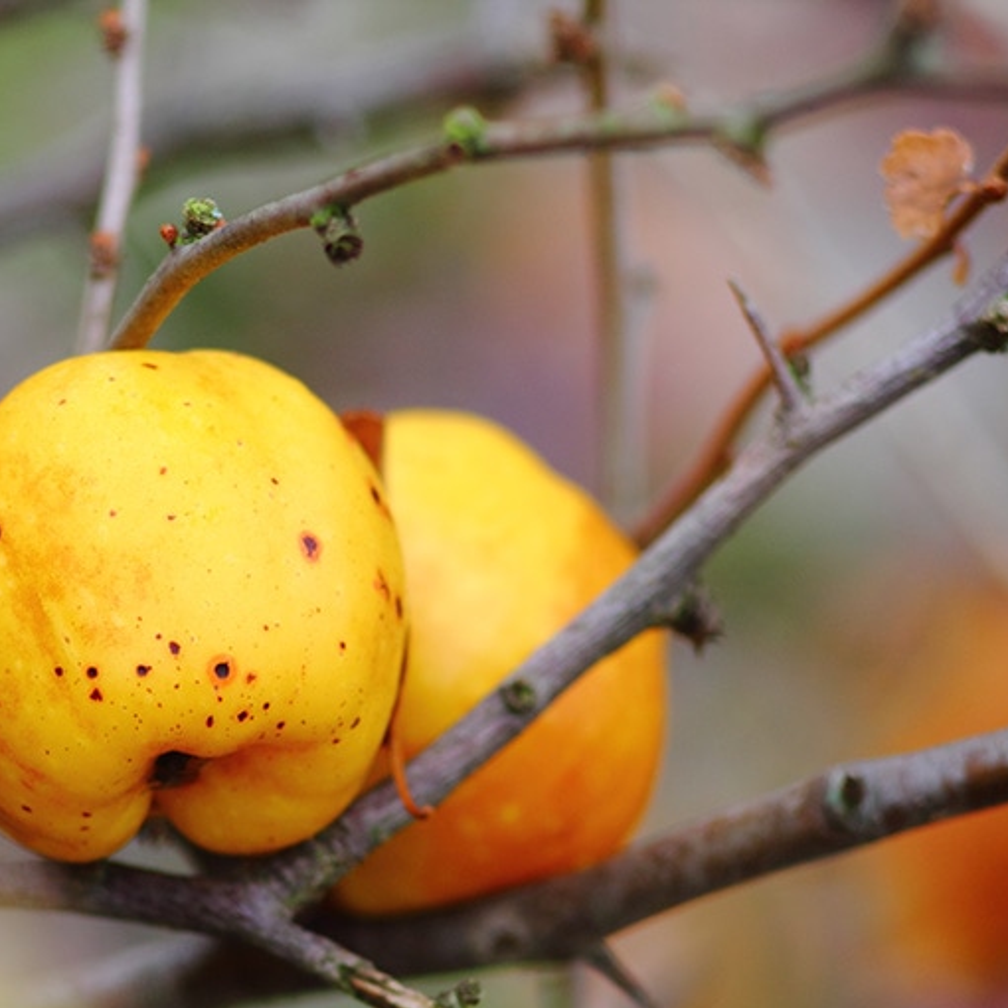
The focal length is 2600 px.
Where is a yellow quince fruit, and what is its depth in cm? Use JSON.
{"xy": [149, 603], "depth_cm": 19.7}
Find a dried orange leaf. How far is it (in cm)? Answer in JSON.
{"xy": [924, 178], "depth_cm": 22.0}
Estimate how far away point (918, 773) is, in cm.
22.0
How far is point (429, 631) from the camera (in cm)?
23.5
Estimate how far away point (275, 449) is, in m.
0.206
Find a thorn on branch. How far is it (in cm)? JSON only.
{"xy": [773, 358], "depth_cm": 21.8}
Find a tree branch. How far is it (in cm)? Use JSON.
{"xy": [514, 143], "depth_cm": 22.4}
